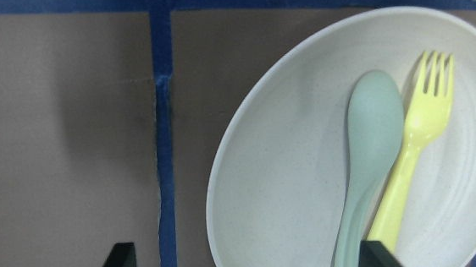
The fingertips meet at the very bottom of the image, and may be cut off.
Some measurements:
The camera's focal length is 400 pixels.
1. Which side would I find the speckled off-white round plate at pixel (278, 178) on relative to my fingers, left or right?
right
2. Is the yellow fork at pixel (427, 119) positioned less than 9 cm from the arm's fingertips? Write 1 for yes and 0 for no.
0
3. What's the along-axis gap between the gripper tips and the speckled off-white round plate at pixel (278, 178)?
8.0 cm
